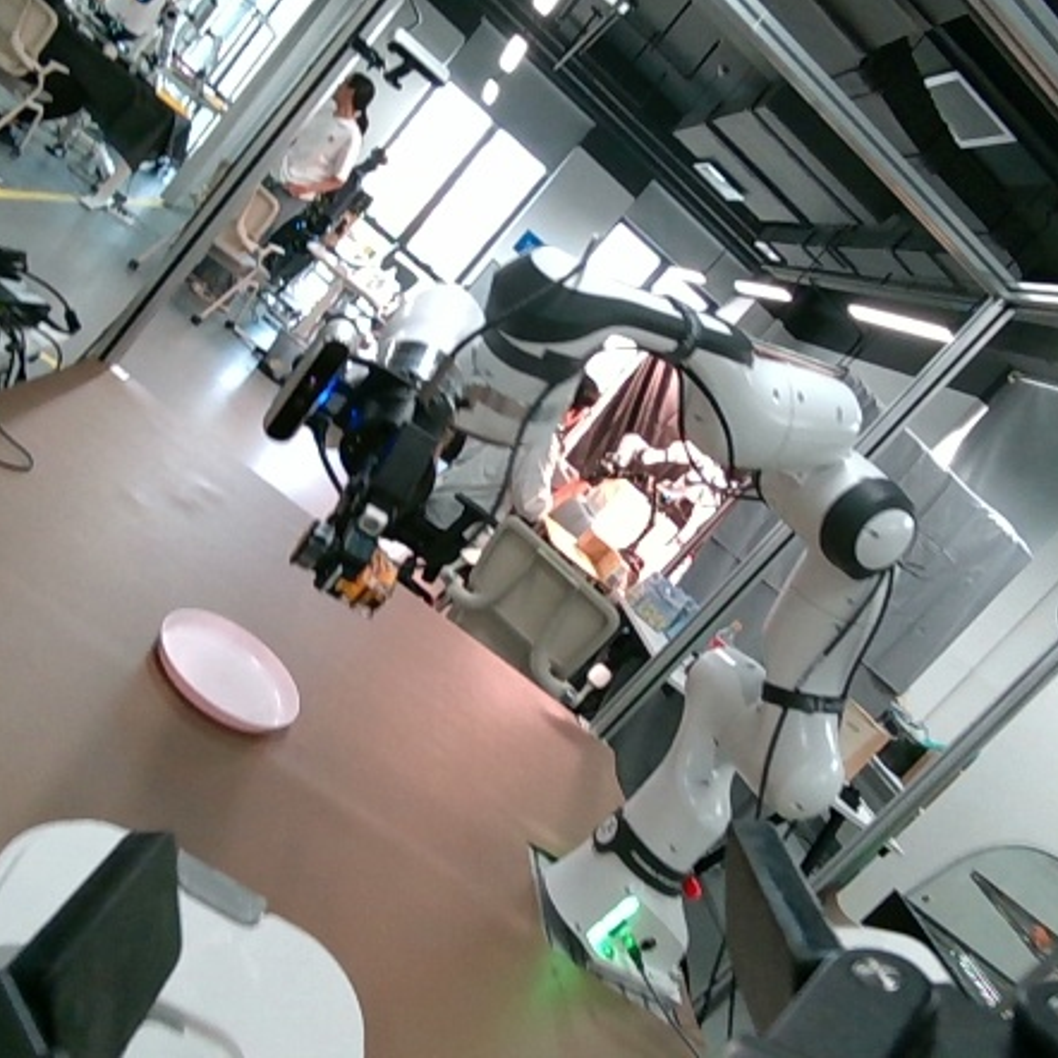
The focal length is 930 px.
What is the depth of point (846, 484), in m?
0.909
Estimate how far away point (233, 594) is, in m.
1.274
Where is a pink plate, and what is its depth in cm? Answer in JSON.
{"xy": [228, 671], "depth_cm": 107.3}
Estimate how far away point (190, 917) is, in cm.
55.2
